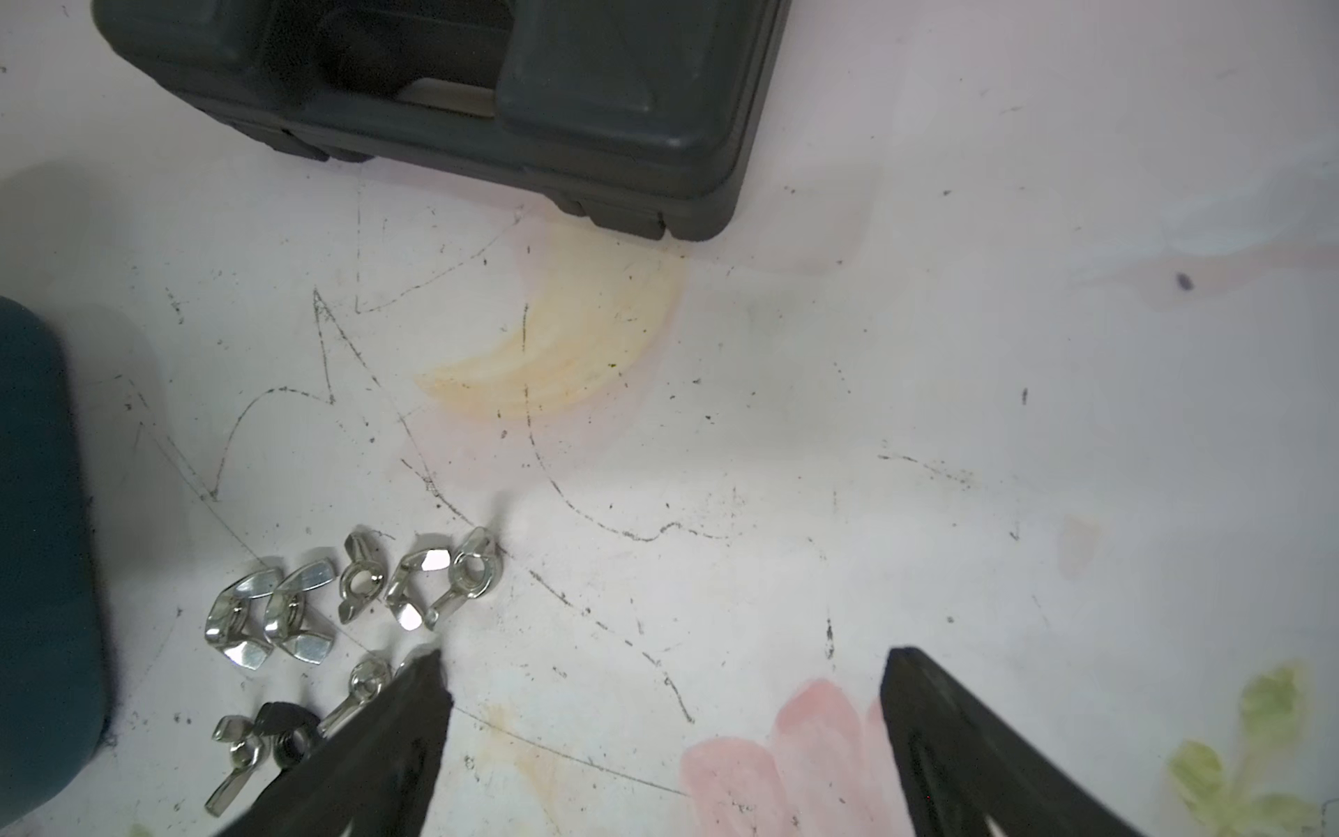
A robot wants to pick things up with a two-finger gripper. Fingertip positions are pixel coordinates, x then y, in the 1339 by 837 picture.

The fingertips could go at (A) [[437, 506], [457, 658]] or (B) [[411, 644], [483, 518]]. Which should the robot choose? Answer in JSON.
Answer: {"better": "A", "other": "slips"}

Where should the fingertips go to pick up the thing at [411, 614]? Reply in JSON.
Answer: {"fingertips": [[424, 508], [464, 654]]}

